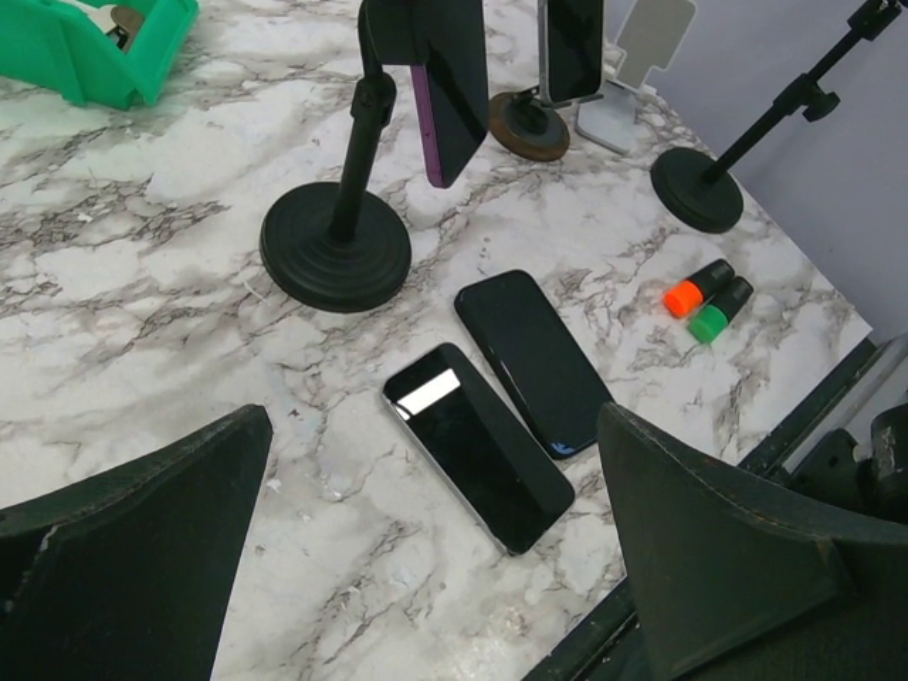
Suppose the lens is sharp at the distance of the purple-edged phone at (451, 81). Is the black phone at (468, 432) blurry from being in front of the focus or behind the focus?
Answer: Behind the focus.
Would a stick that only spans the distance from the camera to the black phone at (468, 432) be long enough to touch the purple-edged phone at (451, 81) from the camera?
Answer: Yes.
